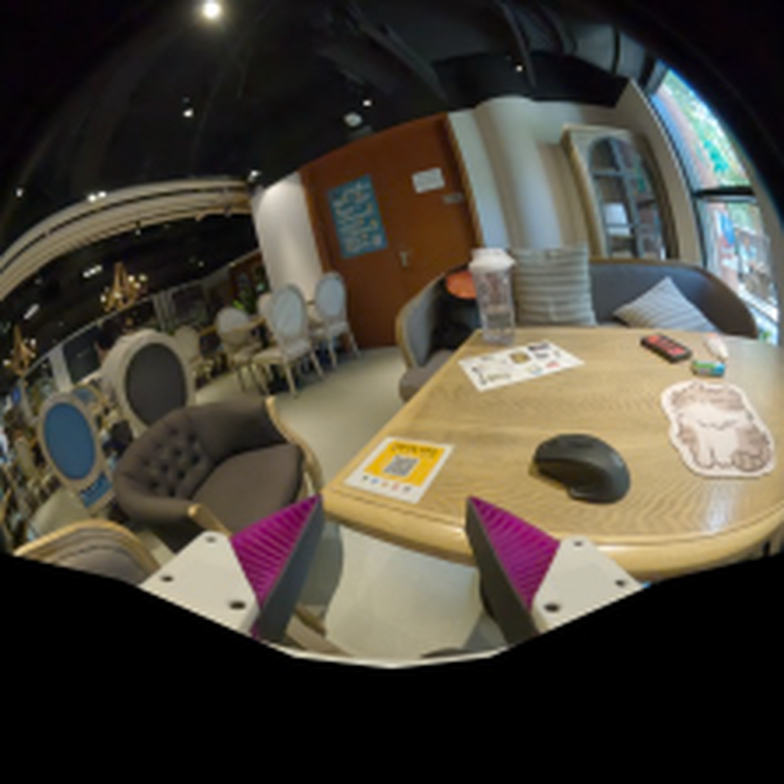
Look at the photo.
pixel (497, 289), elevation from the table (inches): 5.3
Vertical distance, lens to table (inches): 9.1
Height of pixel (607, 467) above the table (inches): 1.3
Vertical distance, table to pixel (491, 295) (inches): 4.9
